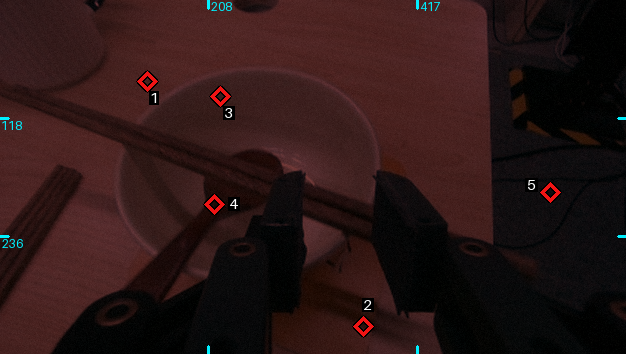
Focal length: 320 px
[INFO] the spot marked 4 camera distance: 6 inches
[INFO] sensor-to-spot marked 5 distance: 37 inches
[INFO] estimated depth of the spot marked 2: 7 inches
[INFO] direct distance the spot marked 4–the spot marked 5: 43 inches
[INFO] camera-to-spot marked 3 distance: 7 inches
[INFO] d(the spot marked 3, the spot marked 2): 6 inches
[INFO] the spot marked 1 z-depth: 11 inches
